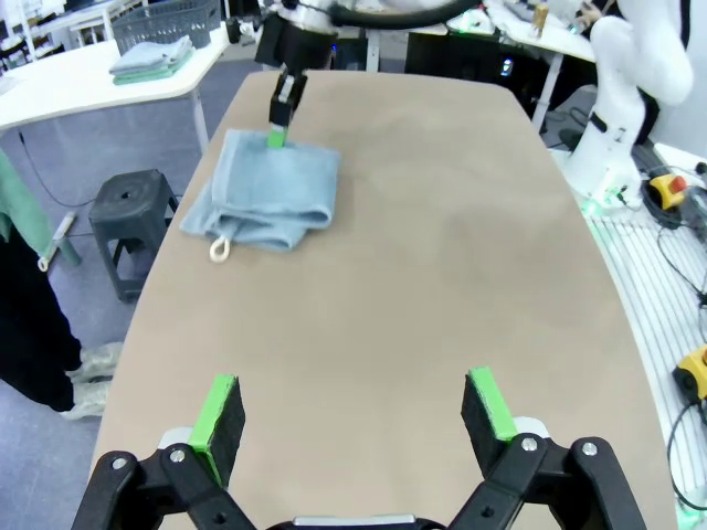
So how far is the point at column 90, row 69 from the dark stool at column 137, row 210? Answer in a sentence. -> The estimated distance from the dark stool at column 137, row 210 to the point at column 90, row 69 is 50.7 cm.
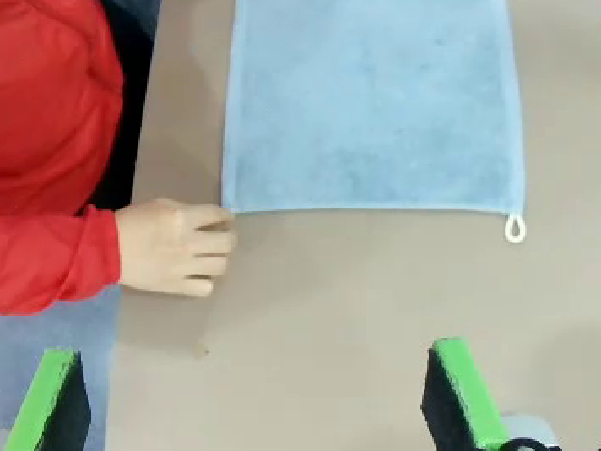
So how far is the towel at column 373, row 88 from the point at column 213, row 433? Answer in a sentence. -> The estimated distance from the point at column 213, row 433 to the towel at column 373, row 88 is 43.7 cm.
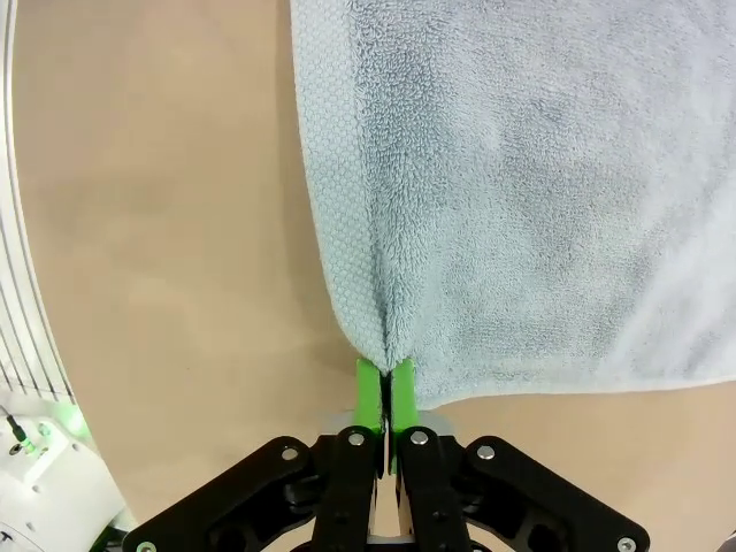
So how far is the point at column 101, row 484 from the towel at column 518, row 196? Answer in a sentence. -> The estimated distance from the towel at column 518, row 196 to the point at column 101, row 484 is 50.4 cm.
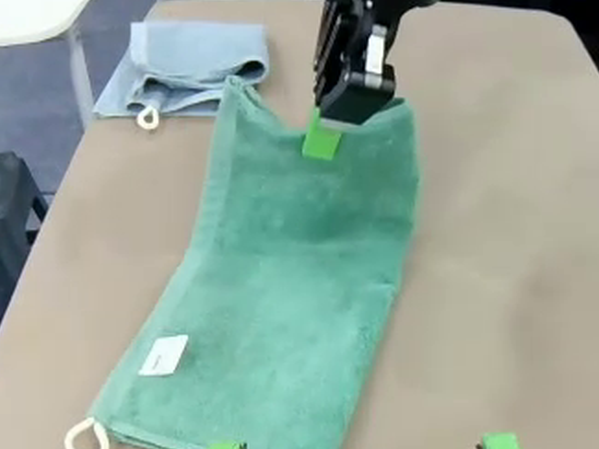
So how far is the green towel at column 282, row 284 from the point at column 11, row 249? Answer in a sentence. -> The estimated distance from the point at column 11, row 249 to the green towel at column 282, row 284 is 103.8 cm.
